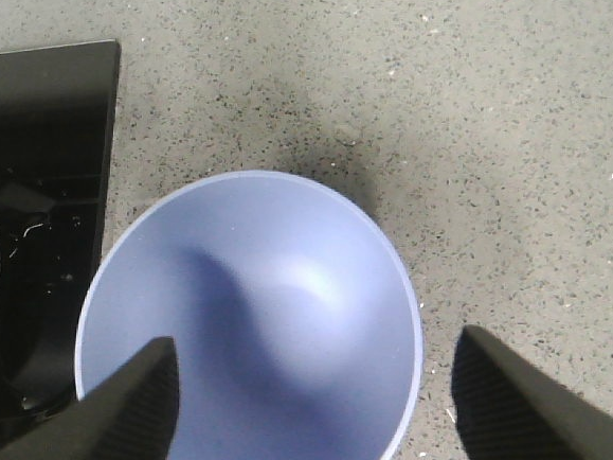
| farther one between pixel [307, 223] and pixel [22, 434] | pixel [22, 434] |
| depth at pixel [270, 241] (centimeters) | 27.7 |
| larger camera distance pixel [108, 447] or pixel [147, 70] | pixel [147, 70] |
| camera range to pixel [62, 90] (centimeters) | 35.5 |
| measured depth of pixel [551, 154] (centimeters) | 28.5 |
| pixel [62, 90] distance from pixel [307, 223] (centimeters) | 21.2 |
| straight-line distance pixel [270, 241] to pixel [147, 70] (centimeters) | 16.1 |
